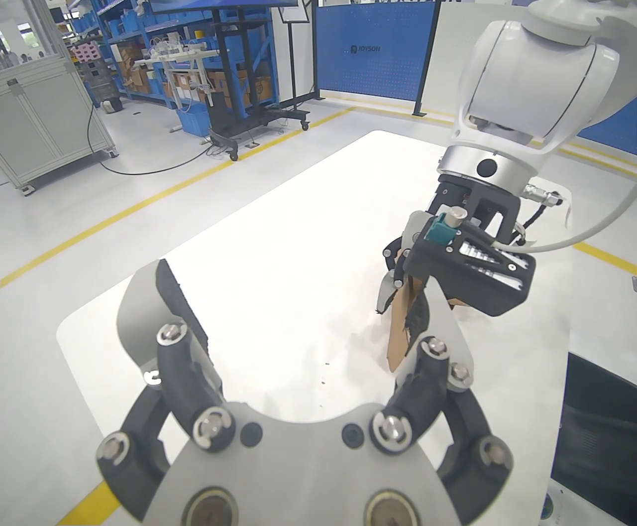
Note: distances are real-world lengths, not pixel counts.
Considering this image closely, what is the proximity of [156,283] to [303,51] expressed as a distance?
4.122 m

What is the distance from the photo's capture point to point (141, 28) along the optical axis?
2499mm

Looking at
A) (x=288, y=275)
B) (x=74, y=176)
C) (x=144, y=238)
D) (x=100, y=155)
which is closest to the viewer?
(x=288, y=275)

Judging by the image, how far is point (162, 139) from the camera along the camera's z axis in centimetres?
265.7

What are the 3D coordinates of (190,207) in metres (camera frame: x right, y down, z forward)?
(-0.807, -0.426, 1.674)

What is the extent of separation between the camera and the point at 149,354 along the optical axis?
0.081 m

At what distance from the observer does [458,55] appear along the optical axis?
224.5cm

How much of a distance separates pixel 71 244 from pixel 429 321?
2.101 m

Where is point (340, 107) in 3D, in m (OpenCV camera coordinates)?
(0.486, -2.172, 3.176)

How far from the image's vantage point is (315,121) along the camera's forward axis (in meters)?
2.840

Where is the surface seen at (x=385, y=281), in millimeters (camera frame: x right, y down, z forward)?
(86, 14, 251)

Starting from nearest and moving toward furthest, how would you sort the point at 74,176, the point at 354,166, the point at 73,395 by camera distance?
the point at 354,166 < the point at 73,395 < the point at 74,176

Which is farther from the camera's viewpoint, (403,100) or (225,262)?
(403,100)

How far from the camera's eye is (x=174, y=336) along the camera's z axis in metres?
0.078

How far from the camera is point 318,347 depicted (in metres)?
0.310

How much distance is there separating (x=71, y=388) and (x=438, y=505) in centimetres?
133.1

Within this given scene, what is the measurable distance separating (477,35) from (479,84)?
10.467 ft

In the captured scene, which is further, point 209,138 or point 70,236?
point 209,138

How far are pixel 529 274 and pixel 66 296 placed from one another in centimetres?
174.5

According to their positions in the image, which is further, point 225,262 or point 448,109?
point 448,109

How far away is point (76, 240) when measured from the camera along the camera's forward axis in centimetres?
149.3

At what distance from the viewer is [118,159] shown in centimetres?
237.6

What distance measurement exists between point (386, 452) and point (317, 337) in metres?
0.272
